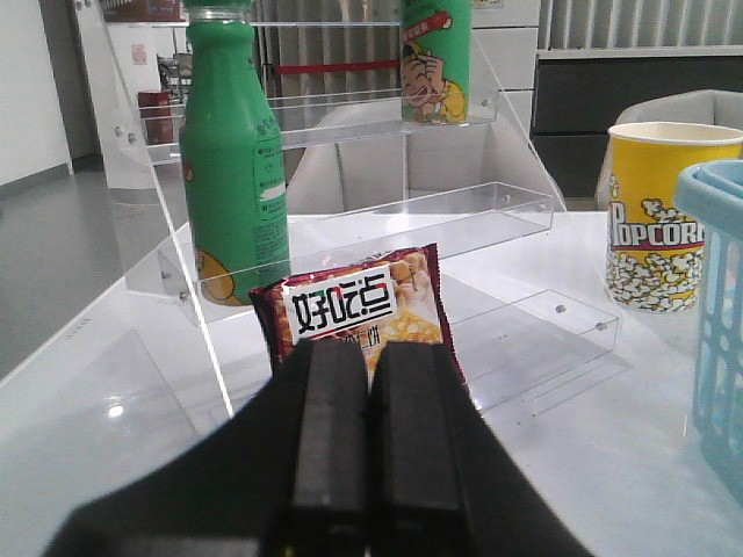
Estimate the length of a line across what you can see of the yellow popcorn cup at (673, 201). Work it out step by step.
Real size ≈ 19.7 cm
Opposite edges: (673, 311), (674, 122)
Apparent size = √((674 - 673)² + (311 - 122)²) = 189 px
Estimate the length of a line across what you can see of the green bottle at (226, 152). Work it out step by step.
Real size ≈ 6.4 cm
Opposite edges: (181, 156), (283, 147)
Apparent size = √((283 - 181)² + (156 - 147)²) = 102 px
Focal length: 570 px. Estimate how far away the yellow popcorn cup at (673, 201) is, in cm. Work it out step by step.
Depth = focal length × real size / apparent size = 570 × 19.7 / 189 = 59.4 cm
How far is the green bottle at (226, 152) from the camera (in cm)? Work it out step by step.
Depth = focal length × real size / apparent size = 570 × 6.4 / 102 = 35.8 cm
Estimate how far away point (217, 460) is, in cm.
7.1
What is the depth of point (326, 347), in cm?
10.9
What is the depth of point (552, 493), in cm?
35.8
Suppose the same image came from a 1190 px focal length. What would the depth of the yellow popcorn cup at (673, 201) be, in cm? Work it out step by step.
Depth = focal length × real size / apparent size = 1190 × 19.7 / 189 = 124.0 cm
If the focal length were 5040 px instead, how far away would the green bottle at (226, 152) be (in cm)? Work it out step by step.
Depth = focal length × real size / apparent size = 5040 × 6.4 / 102 = 316.2 cm
